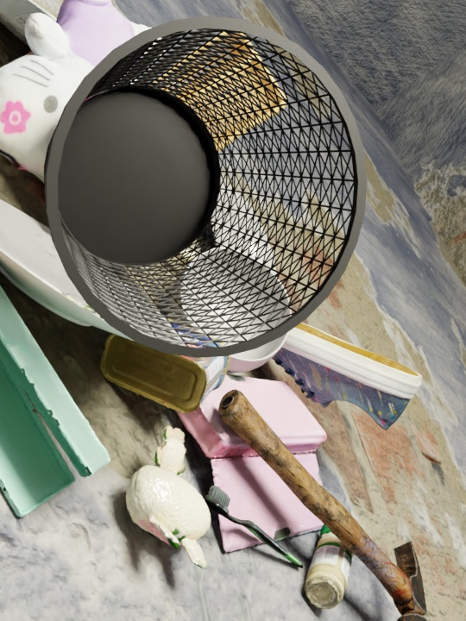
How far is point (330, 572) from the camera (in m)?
0.781
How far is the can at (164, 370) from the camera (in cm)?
69.4
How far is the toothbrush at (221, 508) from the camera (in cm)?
71.8
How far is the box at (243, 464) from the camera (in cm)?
80.4
